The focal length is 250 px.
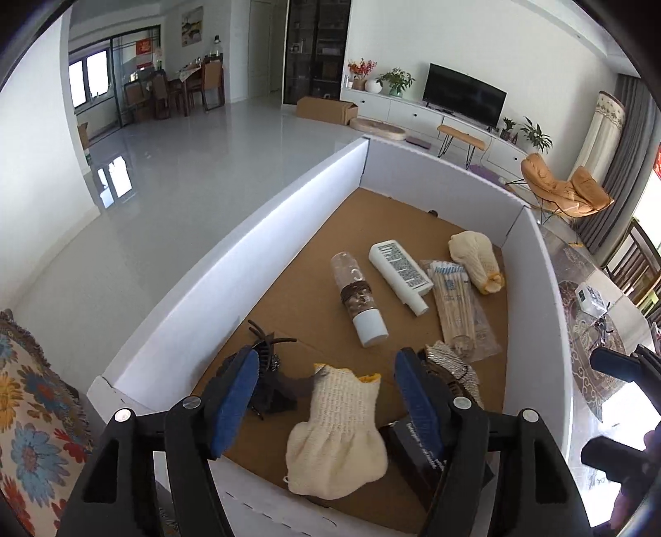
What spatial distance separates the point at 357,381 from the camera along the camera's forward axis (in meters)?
0.19

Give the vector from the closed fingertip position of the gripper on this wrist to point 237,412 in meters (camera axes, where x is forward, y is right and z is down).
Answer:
(-0.049, -0.031, 0.012)

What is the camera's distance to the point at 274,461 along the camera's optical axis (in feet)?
0.56

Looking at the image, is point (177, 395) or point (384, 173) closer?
point (177, 395)

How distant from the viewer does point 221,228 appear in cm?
131.6

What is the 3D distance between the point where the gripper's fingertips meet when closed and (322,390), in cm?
6.9

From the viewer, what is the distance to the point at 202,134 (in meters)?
2.29

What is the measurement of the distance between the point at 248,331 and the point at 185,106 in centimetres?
433.8

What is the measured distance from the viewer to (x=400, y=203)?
42.1cm

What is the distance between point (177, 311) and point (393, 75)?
3.19 metres

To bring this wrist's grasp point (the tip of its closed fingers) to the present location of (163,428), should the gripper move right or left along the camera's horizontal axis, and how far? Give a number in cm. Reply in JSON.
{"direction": "left", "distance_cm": 5.3}

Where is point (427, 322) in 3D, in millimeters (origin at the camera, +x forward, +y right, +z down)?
(269, 118, 40)

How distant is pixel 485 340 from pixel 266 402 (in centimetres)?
25.0

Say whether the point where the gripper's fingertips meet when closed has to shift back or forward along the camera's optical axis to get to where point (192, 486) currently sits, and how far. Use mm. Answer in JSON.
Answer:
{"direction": "back", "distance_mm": 90}

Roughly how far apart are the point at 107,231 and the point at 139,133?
2620mm

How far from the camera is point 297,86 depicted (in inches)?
100.85

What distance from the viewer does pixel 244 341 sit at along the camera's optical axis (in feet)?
0.78

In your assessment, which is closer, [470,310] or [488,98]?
[470,310]

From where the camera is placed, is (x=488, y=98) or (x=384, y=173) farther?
(x=488, y=98)

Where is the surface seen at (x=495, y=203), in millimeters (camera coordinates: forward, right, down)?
(336, 286, -139)

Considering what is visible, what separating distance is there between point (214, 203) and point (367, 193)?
4.361 ft

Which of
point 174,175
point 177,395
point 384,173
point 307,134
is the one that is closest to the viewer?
point 177,395

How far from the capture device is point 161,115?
112.25 inches

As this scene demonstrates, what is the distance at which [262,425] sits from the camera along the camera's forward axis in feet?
0.62

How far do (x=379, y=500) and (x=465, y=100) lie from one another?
3199 millimetres

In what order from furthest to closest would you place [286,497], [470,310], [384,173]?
1. [384,173]
2. [470,310]
3. [286,497]

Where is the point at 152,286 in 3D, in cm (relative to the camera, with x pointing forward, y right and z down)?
(104.6, -84.1, -0.1)
